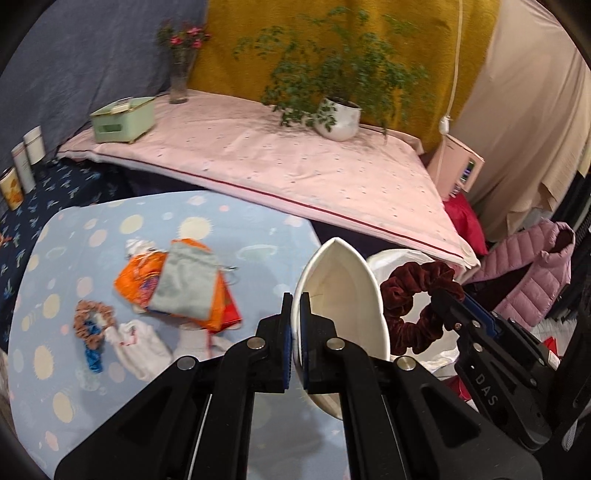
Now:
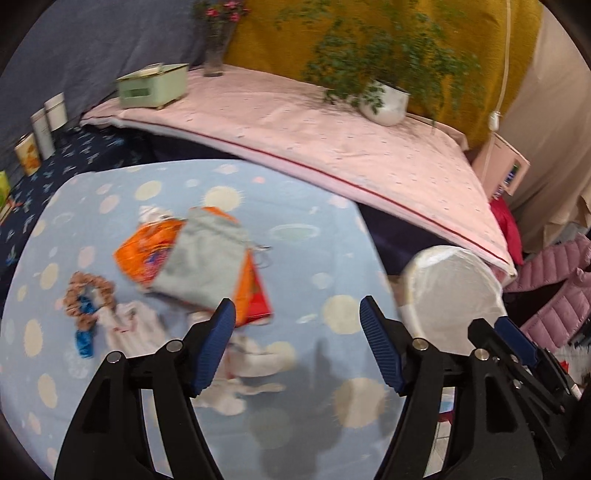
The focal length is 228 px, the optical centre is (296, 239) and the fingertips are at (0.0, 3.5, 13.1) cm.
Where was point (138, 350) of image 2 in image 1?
[142, 359]
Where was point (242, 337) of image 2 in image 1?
[221, 340]
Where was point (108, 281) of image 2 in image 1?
[108, 306]
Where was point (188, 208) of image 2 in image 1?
[168, 240]
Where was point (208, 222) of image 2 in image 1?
[186, 252]
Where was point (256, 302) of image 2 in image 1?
[228, 311]
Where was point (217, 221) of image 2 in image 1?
[193, 251]
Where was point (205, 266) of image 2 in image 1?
[188, 287]
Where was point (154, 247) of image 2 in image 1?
[146, 275]
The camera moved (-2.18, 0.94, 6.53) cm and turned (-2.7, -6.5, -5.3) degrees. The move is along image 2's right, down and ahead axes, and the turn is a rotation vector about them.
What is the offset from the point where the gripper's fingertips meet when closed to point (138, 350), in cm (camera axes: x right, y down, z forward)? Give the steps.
Same point in image 1: (142, 359)
Lens distortion: too large to triangulate
Estimated depth: about 16.8 cm
Right of the camera: about -15.9 cm
Down from the camera: about 11.2 cm
Offset = (right, down, depth) - fingertips = (-15.9, 11.2, 16.8) - (0.0, 3.5, 13.1) = (-15.9, 7.7, 3.7) cm
If I closed now, would that point be between the fingertips? no
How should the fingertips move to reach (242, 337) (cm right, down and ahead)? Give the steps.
Same point in image 1: (221, 340)
Lens distortion: too large to triangulate
Estimated depth: about 19.4 cm
Right of the camera: about -5.0 cm
Down from the camera: about 9.1 cm
Offset = (right, down, depth) - fingertips = (-5.0, 9.1, 19.4) - (0.0, 3.5, 13.1) = (-5.0, 5.6, 6.3) cm
If I closed now, would that point be between the fingertips? no
